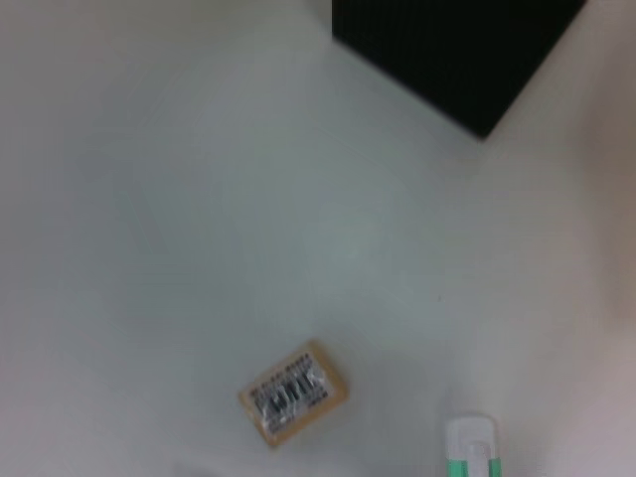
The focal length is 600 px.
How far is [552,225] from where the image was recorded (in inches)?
8.71

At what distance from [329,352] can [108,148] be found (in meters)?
0.112

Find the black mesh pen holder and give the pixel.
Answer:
(467, 51)

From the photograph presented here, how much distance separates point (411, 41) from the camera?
0.658 ft

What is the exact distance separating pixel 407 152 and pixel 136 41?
11.2 cm

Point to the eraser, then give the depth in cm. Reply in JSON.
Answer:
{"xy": [293, 390], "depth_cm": 20.4}

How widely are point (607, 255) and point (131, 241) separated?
0.173 metres

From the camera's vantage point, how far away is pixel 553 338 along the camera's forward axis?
0.709 feet

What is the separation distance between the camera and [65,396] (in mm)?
216

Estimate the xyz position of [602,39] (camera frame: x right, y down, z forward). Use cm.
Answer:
(10.5, -7.6, 22.9)

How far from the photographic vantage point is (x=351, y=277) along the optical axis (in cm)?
22.0

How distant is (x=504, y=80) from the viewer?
189 millimetres

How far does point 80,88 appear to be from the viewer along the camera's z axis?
0.755ft

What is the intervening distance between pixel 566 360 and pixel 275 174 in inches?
4.89

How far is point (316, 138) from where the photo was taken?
22.6 centimetres

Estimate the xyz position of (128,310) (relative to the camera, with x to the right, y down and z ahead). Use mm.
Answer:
(-71, 26, 220)

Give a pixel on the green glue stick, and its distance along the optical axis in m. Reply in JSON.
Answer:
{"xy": [469, 449], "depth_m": 0.205}
